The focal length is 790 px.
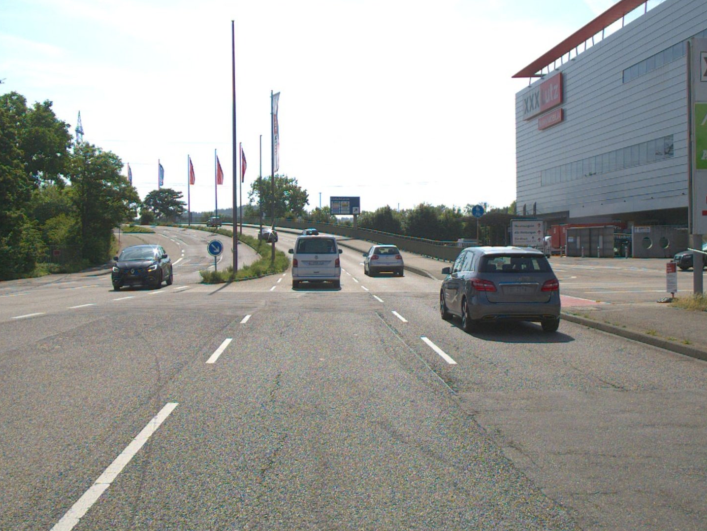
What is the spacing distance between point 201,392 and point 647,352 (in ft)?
22.0

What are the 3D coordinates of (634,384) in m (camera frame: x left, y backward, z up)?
(-3.11, -8.85, -1.25)

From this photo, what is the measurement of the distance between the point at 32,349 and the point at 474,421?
7.51 m

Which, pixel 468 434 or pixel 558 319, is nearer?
pixel 468 434

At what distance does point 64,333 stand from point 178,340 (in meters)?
2.67

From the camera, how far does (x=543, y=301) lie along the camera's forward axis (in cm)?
1389

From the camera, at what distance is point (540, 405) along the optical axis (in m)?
7.58

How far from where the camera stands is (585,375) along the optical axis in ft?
31.2

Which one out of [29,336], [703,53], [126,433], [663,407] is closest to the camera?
[126,433]

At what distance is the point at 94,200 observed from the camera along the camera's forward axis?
65.2 meters

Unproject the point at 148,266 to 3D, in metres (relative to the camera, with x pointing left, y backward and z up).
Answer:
(7.89, -30.65, -0.03)

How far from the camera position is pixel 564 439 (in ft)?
20.6

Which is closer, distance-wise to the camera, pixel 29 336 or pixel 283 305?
pixel 29 336

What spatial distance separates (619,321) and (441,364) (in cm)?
585

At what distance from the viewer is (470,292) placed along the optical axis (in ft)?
48.3

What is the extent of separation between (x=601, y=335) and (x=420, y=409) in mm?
7226

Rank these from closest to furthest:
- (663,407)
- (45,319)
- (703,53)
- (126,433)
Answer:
(126,433) < (663,407) < (45,319) < (703,53)

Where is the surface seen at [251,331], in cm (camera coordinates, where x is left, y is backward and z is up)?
(183, -1421, -113)

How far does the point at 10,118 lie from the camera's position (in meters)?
50.8

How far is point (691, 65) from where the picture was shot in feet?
59.4

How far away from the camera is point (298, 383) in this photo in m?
8.98

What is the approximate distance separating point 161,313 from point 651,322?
34.1 ft

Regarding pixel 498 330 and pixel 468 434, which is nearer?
pixel 468 434
